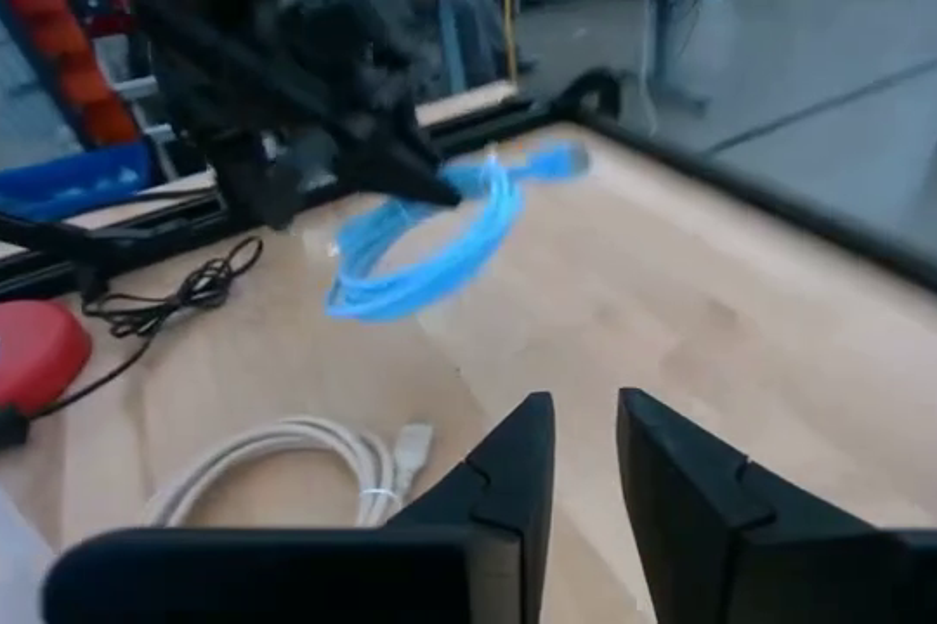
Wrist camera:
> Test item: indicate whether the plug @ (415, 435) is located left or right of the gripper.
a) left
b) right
a
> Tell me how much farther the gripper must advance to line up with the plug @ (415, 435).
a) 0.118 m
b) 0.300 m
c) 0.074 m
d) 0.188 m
d
